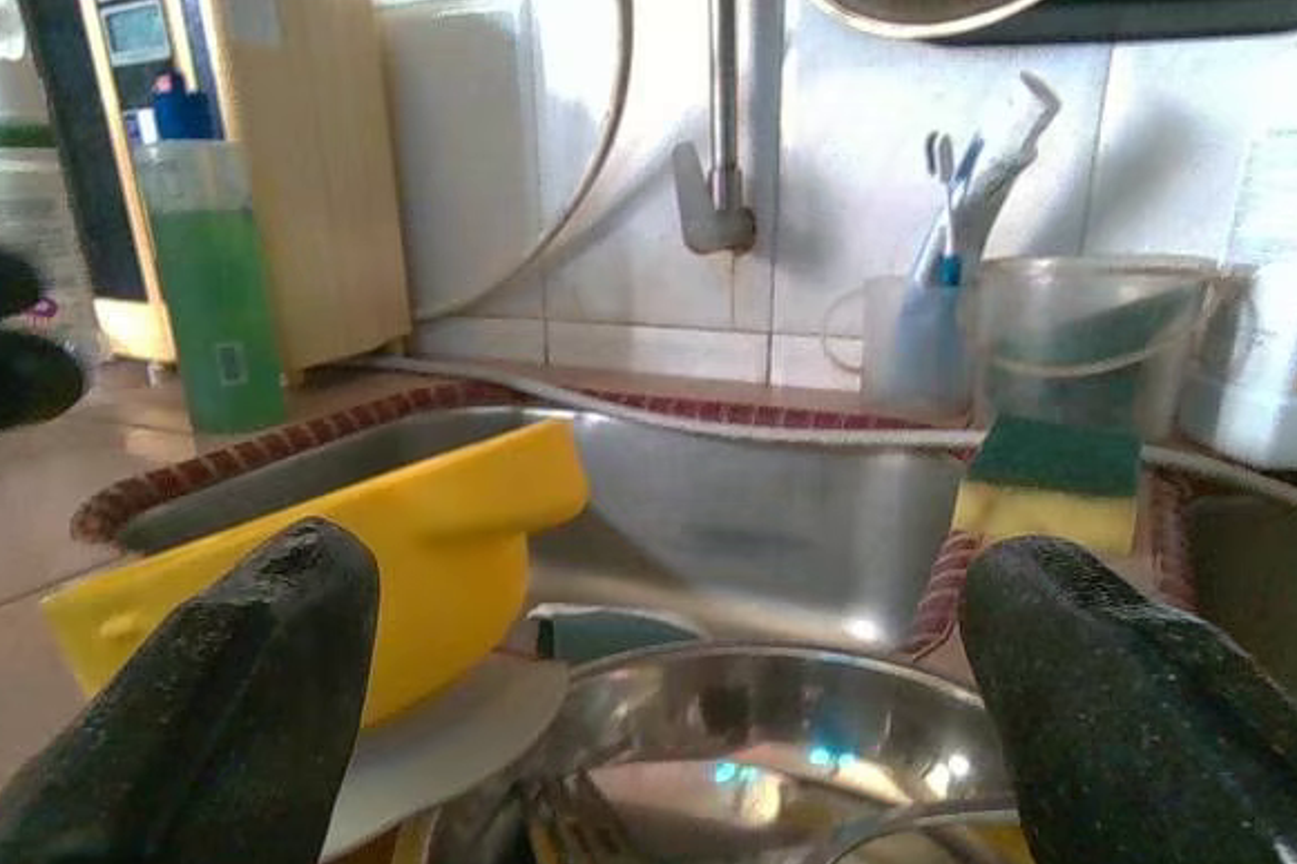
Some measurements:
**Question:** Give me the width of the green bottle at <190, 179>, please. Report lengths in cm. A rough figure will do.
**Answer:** About 6 cm.

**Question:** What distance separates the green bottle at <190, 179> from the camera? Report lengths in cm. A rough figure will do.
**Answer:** About 51 cm.

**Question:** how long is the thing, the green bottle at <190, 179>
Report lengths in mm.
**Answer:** About 167 mm.

